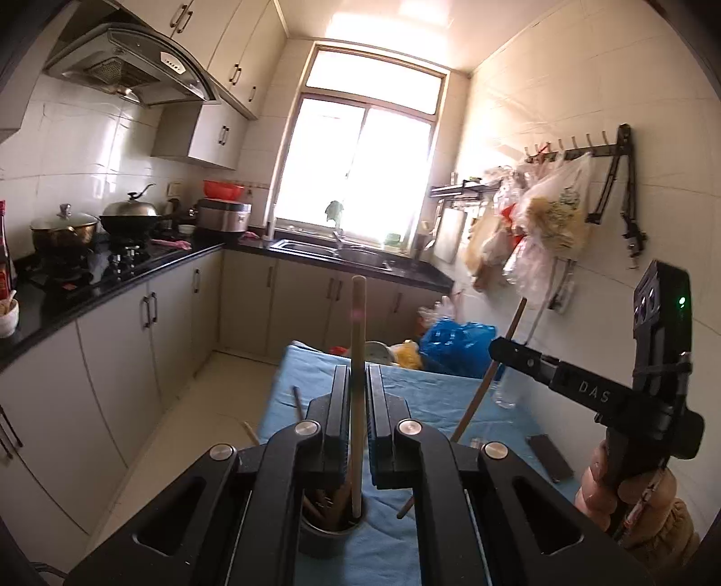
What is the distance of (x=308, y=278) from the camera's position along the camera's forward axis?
1.625 meters

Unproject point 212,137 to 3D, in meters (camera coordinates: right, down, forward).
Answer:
(-0.919, -1.024, 1.335)

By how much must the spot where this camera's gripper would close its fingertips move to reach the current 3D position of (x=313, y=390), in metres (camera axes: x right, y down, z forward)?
(-0.099, 0.162, 0.453)

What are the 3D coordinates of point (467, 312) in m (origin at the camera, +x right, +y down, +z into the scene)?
(0.587, 0.061, 1.415)

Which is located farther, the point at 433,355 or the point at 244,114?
the point at 244,114

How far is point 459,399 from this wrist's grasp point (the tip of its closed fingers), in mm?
648

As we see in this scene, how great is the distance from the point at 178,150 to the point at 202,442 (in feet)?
5.046

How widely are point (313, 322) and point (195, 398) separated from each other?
86.6 centimetres

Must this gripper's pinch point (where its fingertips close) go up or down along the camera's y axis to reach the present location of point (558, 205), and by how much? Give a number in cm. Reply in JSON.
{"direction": "up", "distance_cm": 31.2}

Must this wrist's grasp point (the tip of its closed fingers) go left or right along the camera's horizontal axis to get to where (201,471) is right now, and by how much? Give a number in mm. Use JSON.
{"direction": "left", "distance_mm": 42}

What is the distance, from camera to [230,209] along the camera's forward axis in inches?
56.96

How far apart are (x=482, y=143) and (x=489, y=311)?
3.688 feet

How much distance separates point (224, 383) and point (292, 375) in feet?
3.694

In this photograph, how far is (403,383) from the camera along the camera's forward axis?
0.700m

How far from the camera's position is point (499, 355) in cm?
18.3

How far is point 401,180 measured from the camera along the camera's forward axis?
81.42 inches

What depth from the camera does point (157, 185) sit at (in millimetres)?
1302

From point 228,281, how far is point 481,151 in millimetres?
1840

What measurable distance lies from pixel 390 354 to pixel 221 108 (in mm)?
1745

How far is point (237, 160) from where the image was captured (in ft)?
6.031

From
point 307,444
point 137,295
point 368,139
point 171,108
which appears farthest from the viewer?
point 368,139

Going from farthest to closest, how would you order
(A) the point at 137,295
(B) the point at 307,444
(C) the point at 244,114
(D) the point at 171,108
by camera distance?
(C) the point at 244,114 → (D) the point at 171,108 → (A) the point at 137,295 → (B) the point at 307,444

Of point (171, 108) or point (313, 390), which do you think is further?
point (171, 108)

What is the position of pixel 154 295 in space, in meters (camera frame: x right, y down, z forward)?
(-0.806, -0.021, 0.876)

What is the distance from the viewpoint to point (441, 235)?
6.247 ft

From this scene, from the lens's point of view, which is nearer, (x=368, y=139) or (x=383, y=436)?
(x=383, y=436)

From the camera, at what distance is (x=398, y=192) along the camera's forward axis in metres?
2.099
